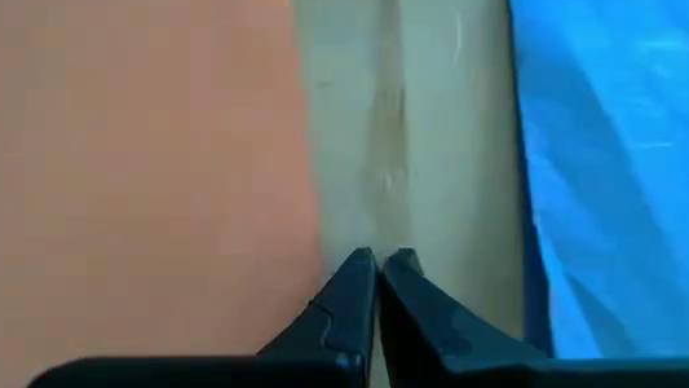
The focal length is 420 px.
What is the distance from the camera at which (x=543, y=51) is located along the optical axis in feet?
0.427

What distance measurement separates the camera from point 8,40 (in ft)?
0.404

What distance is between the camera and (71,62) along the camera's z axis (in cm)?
12.3

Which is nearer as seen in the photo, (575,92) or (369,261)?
(369,261)

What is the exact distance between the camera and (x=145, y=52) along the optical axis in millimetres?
125

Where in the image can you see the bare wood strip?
[388, 146]

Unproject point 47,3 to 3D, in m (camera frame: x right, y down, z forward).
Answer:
(-0.092, -0.059, 0.127)

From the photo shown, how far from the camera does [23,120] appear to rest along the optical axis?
0.118 meters

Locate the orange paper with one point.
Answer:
(115, 159)

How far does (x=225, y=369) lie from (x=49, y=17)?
5.50 inches

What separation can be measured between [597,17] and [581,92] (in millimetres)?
26

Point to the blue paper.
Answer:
(632, 159)

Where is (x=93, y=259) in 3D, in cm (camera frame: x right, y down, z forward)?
(-7.0, 1.8, 11.4)

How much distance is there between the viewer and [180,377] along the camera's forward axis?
0.033m

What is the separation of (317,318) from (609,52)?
0.124 m

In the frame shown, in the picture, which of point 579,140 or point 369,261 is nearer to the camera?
point 369,261

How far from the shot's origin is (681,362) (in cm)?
3.8

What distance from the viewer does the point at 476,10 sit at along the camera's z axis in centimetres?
13.3

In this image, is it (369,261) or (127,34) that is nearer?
(369,261)

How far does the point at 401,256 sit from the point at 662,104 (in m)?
0.095
